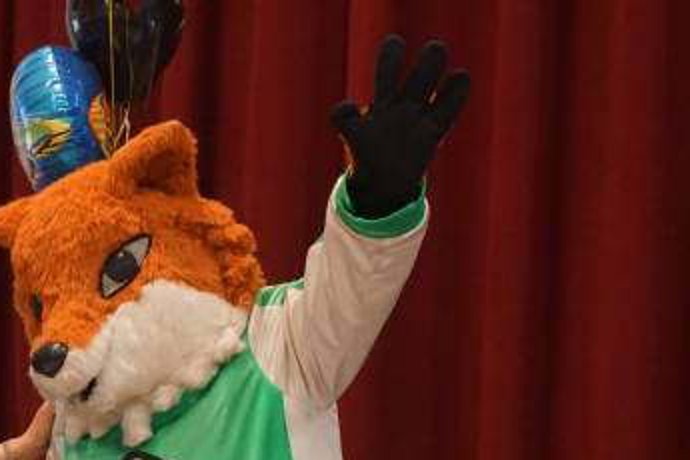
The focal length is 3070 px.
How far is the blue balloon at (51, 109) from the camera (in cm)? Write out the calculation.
Edges: (43, 45), (48, 185)
Physical size: about 23.4 cm
Size in pixels = sqrt((48 - 43)^2 + (185 - 45)^2) = 140 px
Depth = focal length * physical size / size in pixels = 3070 * 23.4 / 140 = 513.1 cm
